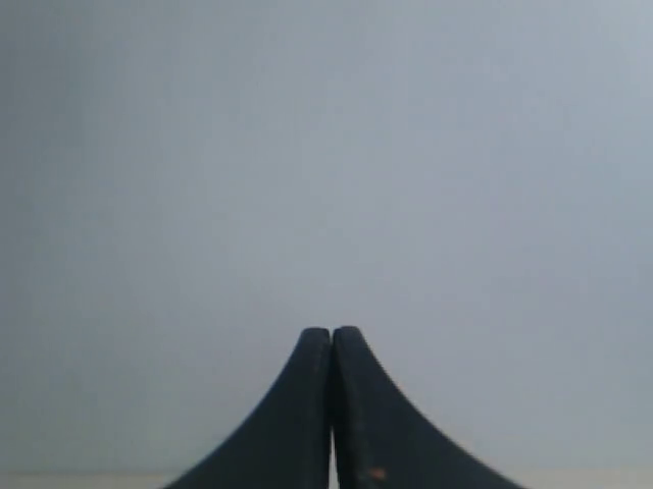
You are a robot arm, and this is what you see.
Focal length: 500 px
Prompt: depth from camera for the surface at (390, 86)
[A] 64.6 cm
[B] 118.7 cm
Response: [A] 64.6 cm

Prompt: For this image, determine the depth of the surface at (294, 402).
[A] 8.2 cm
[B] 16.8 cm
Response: [A] 8.2 cm

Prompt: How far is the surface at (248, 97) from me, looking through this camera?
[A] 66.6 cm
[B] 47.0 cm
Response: [A] 66.6 cm

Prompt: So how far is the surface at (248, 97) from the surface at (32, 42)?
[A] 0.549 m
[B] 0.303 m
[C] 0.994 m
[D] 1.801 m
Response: [B] 0.303 m

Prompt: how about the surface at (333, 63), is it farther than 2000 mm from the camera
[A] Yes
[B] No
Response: [B] No

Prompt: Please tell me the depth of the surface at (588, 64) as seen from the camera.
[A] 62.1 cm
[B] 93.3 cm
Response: [A] 62.1 cm

